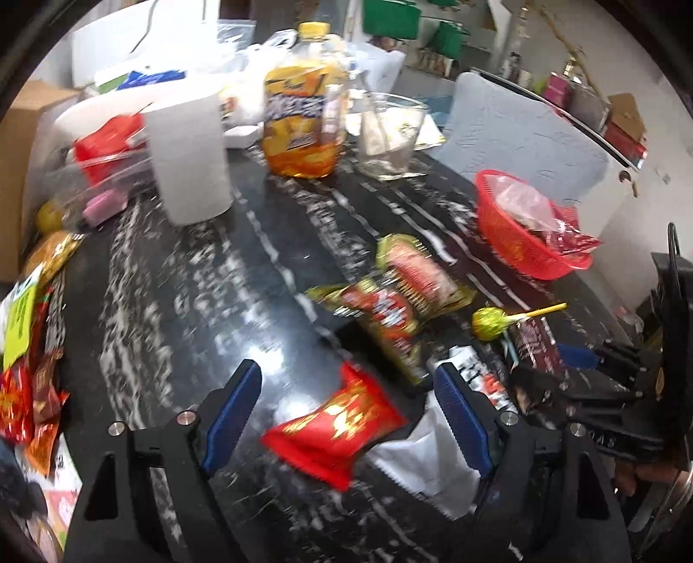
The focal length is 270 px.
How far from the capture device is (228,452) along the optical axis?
7.2 centimetres

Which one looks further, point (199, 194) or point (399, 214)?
point (399, 214)

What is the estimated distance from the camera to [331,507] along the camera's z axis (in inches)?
4.41

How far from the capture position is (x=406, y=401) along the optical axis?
15.8cm

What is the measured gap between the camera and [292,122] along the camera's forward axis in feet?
0.80

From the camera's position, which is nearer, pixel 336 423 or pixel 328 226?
pixel 336 423

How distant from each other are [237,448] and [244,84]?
50.2cm

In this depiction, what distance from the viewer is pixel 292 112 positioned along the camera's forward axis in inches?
9.21

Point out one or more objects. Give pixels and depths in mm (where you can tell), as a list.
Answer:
- glass (390,134)
- iced tea bottle (306,121): 241 mm
- paper roll (189,156): 179 mm
- black marble table (195,303): 180 mm
- red snack packet (334,429): 113 mm

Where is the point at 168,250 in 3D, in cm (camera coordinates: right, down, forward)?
(-16.6, -4.0, 20.8)

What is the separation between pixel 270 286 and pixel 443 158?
1.977 feet

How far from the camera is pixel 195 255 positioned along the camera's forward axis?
0.21 metres

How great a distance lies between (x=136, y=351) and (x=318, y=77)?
29.2cm

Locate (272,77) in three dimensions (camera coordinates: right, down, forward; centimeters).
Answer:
(-7.7, -22.7, 20.5)

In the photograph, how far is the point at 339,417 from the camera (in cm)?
11.7

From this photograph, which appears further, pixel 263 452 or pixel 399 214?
pixel 399 214

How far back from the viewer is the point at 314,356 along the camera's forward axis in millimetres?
170

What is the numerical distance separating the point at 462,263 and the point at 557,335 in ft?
0.43
